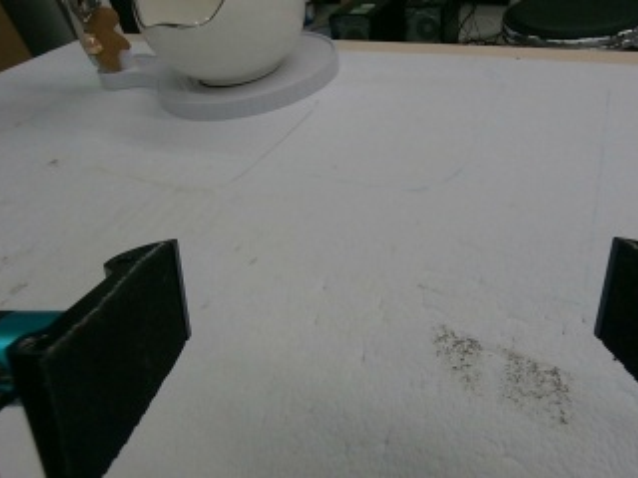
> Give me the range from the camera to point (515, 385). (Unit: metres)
From the viewpoint of this photo, point (515, 385) is 0.149 metres away.
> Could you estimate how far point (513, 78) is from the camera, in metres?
From the lens, point (513, 78) is about 0.321 metres away.
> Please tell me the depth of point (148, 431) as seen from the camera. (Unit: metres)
Seen from the camera, point (148, 431) lies at a depth of 0.162 metres.
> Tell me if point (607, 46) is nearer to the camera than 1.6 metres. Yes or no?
yes
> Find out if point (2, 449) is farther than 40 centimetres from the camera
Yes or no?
no
